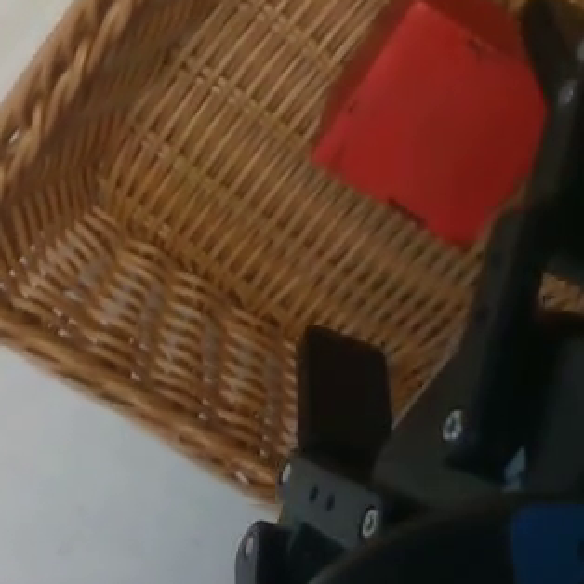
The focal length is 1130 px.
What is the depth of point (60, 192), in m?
0.35
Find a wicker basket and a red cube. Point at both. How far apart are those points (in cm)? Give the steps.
Wicker basket: at (66, 231), depth ≈ 35.9 cm
Red cube: at (428, 121), depth ≈ 29.0 cm
Offset across the image ≈ 11.0 cm
Depth offset = 35.9 − 29.0 = 6.9 cm
Straight-line distance = √(offset across the image² + depth offset²) = √(11.0² + 6.9²) = 13.0 cm
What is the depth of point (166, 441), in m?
0.36
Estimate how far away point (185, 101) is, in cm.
34.9
